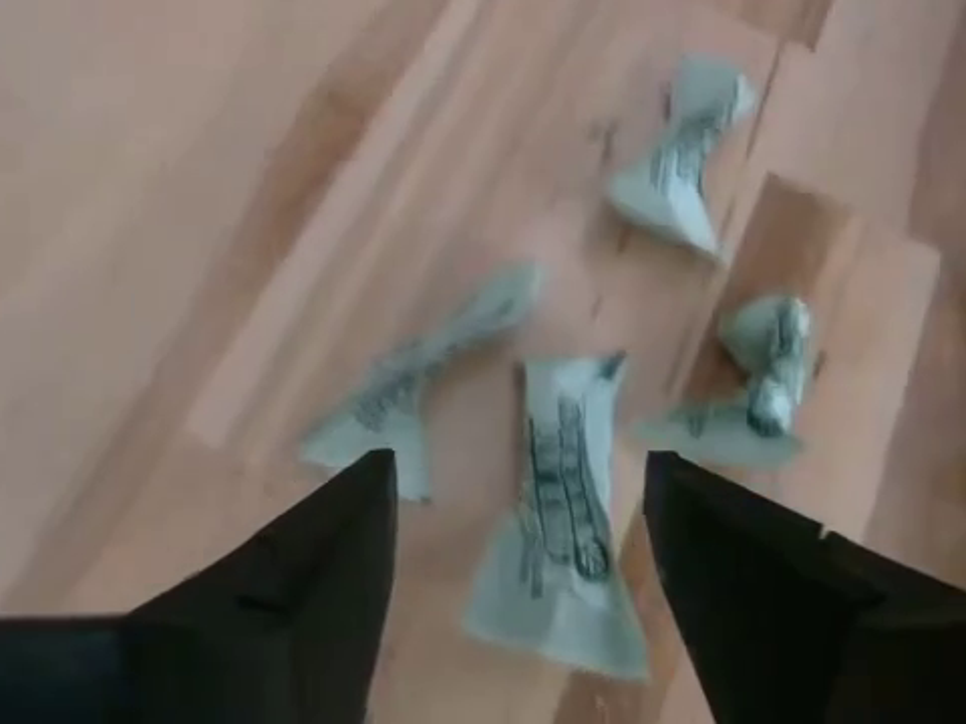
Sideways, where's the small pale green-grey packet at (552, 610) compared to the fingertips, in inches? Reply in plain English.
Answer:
0.2 in right, roughly.
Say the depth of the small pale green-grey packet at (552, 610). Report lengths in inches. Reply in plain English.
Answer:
Its depth is about 4.6 in.
